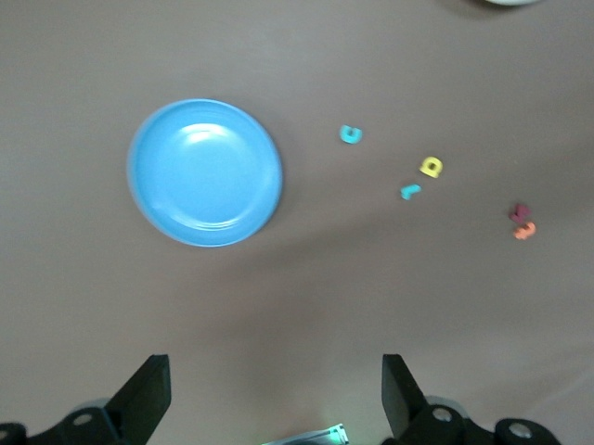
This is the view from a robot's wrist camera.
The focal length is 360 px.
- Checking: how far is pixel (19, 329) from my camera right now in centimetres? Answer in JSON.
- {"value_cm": 55.8}
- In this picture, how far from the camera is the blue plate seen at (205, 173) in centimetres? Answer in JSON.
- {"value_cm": 49.3}
